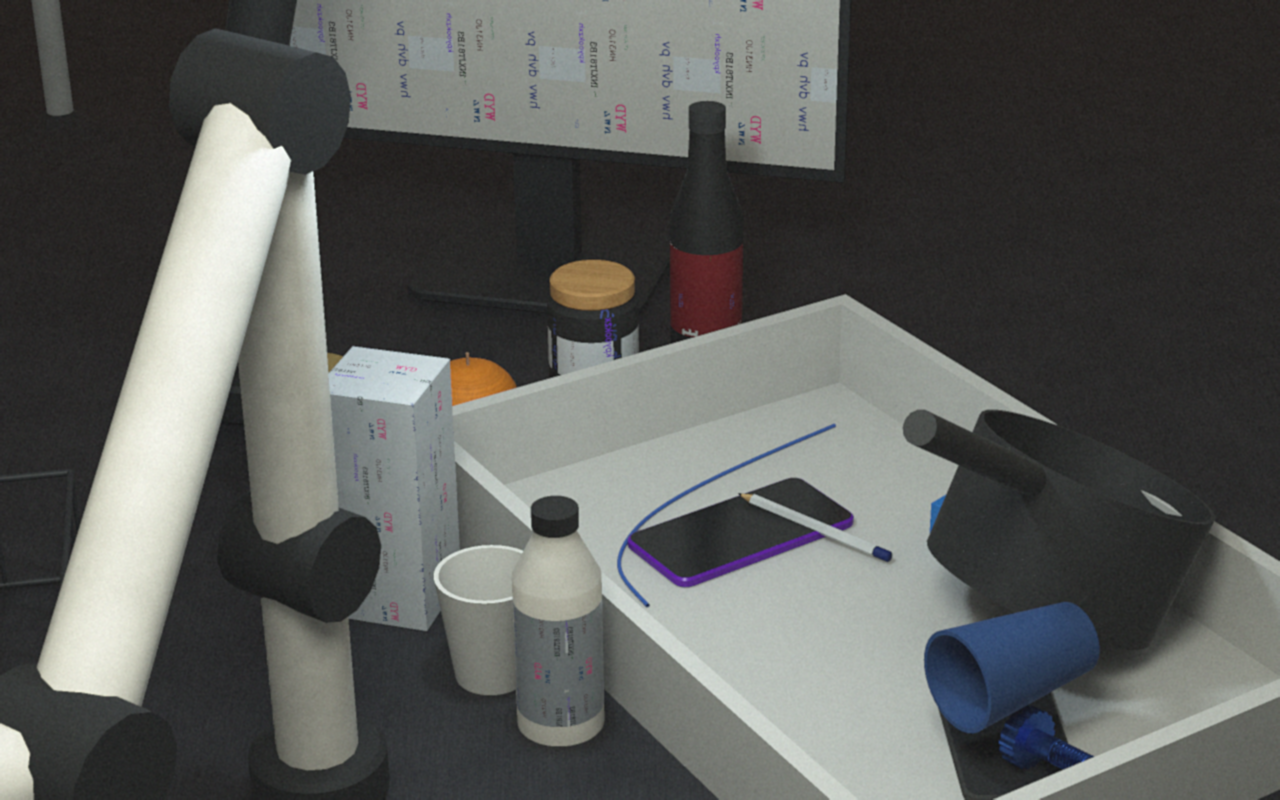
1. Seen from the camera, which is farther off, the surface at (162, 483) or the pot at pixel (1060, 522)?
The pot at pixel (1060, 522).
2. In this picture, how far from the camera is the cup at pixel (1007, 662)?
4.6 feet.
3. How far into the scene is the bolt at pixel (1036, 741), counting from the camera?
4.7 feet.
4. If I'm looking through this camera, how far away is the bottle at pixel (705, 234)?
6.2 feet.
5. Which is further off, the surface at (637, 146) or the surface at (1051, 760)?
The surface at (637, 146).
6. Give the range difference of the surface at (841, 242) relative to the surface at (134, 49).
-1.6 feet.
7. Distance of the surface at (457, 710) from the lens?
5.0 feet.
